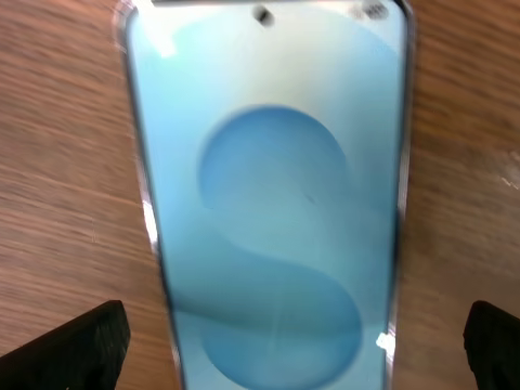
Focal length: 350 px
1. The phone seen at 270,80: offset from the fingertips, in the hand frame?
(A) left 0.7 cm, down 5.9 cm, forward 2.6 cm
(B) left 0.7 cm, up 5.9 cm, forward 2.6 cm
B
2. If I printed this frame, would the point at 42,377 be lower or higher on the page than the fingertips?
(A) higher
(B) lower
B
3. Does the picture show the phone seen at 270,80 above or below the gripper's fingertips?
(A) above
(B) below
A
